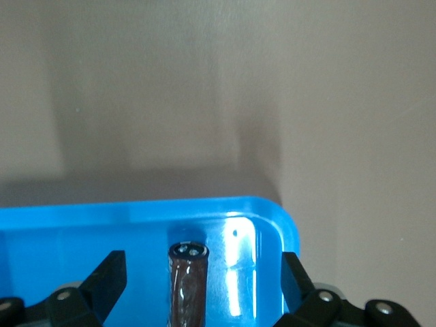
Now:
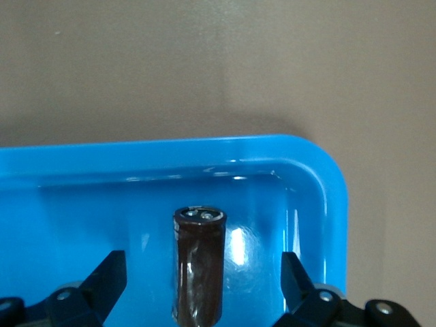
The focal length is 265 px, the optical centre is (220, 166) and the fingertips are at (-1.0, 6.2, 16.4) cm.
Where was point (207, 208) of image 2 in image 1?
[194, 243]
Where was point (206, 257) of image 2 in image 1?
[193, 285]
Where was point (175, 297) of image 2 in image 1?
[169, 313]
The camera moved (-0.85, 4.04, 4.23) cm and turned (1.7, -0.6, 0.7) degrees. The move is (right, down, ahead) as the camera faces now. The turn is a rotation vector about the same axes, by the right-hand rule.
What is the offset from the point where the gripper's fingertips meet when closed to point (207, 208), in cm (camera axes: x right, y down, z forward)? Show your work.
Match in image 1: (194, 243)
Lens distortion: small
Corrected for the turn = (194, 243) rotated by (-1.7, 0.6, -0.7) degrees = (198, 252)
Disparity in y = 252 − 208 = 44 px
Pixels from centre = 252 − 166 = 86 px
Depth = (focal length × move down − pixels from centre × move ahead) / disparity = (265 × 4.04 − 86 × 4.23) / 44 = (1070.6 − 363.78) / 44 = 706.82 / 44 = 16.1 cm
Right of the camera = (x − centre x) × depth / focal length = (207 − 220) × 16.1 / 265 = -0.8 cm
Down from the camera = (y − centre y) × depth / focal length = (208 − 166) × 16.1 / 265 = 2.6 cm
From the fingertips = (right, down, depth) − fingertips = (-0.8, 2.6, 16.1) − (-1.0, 6.2, 16.4) = (0.2, -3.6, -0.3) cm
Would the fingertips close on that exact spot? no
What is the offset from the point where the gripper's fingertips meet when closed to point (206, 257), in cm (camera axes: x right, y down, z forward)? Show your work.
Match in image 1: (193, 285)
Lens distortion: small
Corrected for the turn = (193, 285) rotated by (-1.7, 0.6, -0.7) degrees = (197, 295)
Disparity in y = 295 − 257 = 38 px
Pixels from centre = 295 − 166 = 129 px
Depth = (focal length × move down − pixels from centre × move ahead) / disparity = (265 × 4.04 − 129 × 4.23) / 38 = (1070.6 − 545.67) / 38 = 524.93 / 38 = 13.8 cm
Right of the camera = (x − centre x) × depth / focal length = (206 − 220) × 13.8 / 265 = -0.7 cm
Down from the camera = (y − centre y) × depth / focal length = (257 − 166) × 13.8 / 265 = 4.7 cm
From the fingertips = (right, down, depth) − fingertips = (-0.7, 4.7, 13.8) − (-1.0, 6.2, 16.4) = (0.3, -1.5, -2.6) cm
Would the fingertips close on that exact spot? maybe
